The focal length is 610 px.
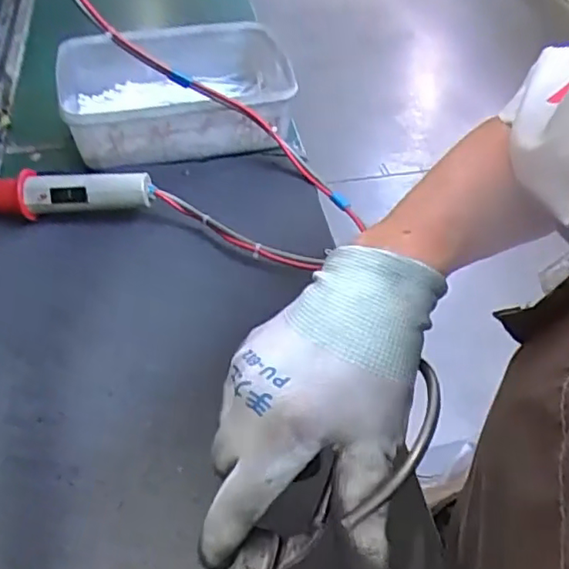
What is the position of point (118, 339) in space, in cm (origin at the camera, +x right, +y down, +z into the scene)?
(-12.8, 4.2, 46.7)

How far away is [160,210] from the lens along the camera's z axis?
56.4cm

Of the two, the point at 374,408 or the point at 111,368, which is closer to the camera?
the point at 374,408

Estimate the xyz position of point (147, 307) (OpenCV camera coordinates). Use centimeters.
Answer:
(-11.0, 1.8, 48.7)

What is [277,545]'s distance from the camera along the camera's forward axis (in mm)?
267

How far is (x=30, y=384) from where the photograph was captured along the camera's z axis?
433mm

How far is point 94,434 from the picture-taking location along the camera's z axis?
41.0cm

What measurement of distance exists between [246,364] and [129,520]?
0.514ft

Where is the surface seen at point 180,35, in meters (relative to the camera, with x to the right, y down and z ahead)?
(-0.120, -0.288, 0.702)

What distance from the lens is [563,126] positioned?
0.305m

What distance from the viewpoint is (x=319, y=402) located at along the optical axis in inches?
10.05

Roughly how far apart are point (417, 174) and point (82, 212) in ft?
5.148

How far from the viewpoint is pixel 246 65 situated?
0.721 meters

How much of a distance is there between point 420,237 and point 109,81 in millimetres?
521

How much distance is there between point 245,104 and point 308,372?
0.397 meters

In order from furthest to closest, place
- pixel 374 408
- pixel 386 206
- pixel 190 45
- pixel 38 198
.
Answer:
pixel 386 206 → pixel 190 45 → pixel 38 198 → pixel 374 408

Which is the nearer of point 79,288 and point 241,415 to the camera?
point 241,415

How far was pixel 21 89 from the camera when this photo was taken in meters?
0.720

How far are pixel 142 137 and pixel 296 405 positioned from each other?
0.407m

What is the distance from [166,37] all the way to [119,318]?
385 millimetres

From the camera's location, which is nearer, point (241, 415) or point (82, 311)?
point (241, 415)

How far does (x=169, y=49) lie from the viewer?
0.715 meters

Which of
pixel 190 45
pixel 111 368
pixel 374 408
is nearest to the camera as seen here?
pixel 374 408
